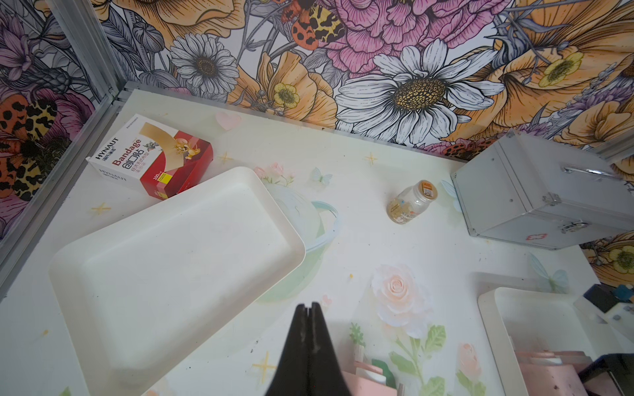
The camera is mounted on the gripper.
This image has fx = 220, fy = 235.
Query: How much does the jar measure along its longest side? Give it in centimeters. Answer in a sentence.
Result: It's about 10.3 centimeters long.
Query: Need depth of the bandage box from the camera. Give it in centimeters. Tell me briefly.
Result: About 34.5 centimeters.
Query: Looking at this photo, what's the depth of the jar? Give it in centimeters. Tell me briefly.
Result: 41.2 centimeters, roughly.
